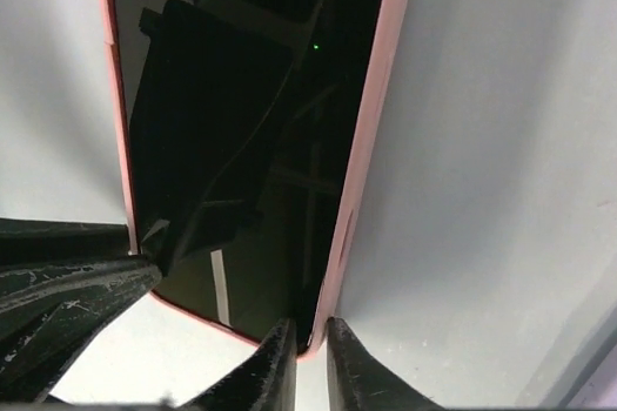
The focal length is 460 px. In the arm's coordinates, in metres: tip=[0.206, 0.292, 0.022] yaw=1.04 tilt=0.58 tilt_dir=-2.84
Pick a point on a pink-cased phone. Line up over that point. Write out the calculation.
Pink-cased phone: at (393, 9)
Where the gripper would land: (311, 326)
Offset right in the picture: about 0.020 m
Offset up in the picture: about 0.090 m
Picture right, in the arm's axes = (cos(yaw), sin(yaw)) = (cos(1.04), sin(1.04)) = (0.506, 0.862)
Picture up, in the arm's axes = (-sin(yaw), cos(yaw)) = (-0.862, 0.506)
Move = offset right * picture right + offset up * picture up = 0.020 * (0.506, 0.862) + 0.090 * (-0.862, 0.506) = (-0.067, 0.063) m
New position = tip + move = (0.206, 0.292) + (-0.067, 0.063) = (0.139, 0.355) m
Length of the move = sqrt((-0.067)^2 + 0.063^2) = 0.092 m
Lined up to begin with (within 0.02 m)? 0.092 >= 0.02, so no
